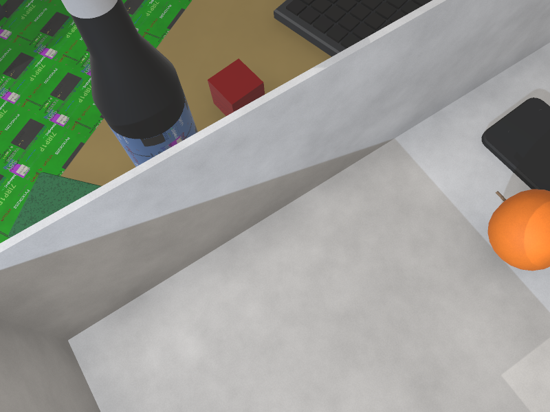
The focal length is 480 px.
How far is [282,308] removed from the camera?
40.3 centimetres

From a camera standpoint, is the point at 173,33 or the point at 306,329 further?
the point at 173,33

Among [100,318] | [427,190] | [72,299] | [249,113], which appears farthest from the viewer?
[427,190]

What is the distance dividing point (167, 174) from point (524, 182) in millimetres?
326

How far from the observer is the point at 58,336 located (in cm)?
38.4

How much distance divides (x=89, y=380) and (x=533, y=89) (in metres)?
0.487

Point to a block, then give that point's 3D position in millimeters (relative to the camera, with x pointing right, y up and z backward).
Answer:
(235,87), at (-37, 111, -451)

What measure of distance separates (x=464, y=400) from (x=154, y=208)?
0.897 feet

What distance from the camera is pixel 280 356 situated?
388 mm

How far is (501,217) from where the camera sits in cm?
37.6

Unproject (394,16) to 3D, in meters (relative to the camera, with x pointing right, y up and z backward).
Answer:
(0.126, 0.199, -0.504)

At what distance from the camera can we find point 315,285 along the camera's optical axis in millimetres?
409

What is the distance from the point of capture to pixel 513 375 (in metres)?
0.375

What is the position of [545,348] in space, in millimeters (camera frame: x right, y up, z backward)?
(214, -113, -381)

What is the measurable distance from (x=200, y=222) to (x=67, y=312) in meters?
0.118

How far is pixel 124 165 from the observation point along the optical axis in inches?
18.39

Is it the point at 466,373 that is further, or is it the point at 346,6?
the point at 346,6

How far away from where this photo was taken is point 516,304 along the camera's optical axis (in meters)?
0.396
